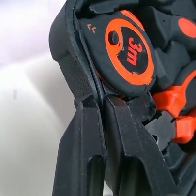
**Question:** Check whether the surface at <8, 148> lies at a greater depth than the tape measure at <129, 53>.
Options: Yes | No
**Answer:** Yes

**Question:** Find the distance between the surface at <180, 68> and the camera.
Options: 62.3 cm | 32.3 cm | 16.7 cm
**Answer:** 16.7 cm

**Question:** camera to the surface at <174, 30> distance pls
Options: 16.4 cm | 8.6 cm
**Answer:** 16.4 cm

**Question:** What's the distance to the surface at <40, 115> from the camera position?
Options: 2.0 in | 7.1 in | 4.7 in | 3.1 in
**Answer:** 7.1 in

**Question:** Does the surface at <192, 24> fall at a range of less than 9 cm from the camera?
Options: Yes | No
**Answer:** No

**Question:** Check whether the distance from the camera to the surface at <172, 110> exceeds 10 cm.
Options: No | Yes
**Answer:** Yes

